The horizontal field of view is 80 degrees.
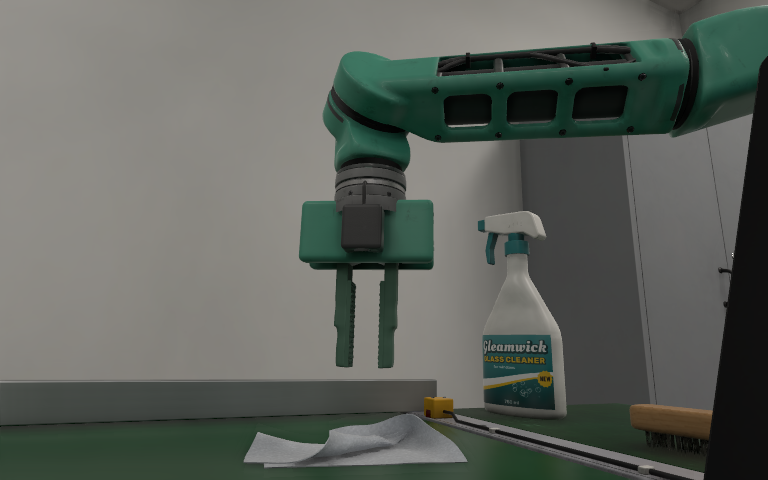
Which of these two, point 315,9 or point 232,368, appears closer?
point 232,368

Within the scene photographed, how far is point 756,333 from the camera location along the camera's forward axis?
18.5 cm

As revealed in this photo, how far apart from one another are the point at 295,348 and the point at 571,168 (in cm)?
108.9

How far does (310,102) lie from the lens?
1.48m

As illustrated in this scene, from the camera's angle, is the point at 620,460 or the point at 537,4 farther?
the point at 537,4

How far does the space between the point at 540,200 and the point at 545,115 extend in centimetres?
137.7

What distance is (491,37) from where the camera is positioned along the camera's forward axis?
1.90 m

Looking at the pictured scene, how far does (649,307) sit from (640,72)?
1.15 m

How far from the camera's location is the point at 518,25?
6.512ft

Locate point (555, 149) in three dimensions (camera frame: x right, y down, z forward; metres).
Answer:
(0.620, -0.327, 1.658)

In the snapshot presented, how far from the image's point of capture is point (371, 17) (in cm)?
165.5

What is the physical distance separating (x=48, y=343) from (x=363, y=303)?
0.80m

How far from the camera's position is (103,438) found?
0.39 meters

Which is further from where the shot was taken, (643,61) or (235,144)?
(235,144)

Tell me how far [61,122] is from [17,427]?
100.3 cm

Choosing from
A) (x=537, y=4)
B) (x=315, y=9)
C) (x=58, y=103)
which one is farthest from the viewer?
(x=537, y=4)

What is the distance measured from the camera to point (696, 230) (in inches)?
57.95

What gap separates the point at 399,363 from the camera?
142.8 cm

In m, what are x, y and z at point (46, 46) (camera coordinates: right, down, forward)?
(-0.874, -0.501, 1.188)

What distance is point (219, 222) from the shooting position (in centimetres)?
128.3

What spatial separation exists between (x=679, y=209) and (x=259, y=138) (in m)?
1.33

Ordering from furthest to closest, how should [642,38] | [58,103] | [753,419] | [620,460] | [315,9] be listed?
[642,38] → [315,9] → [58,103] → [620,460] → [753,419]

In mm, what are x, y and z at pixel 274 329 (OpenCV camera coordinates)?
(-308, 251, 1288)
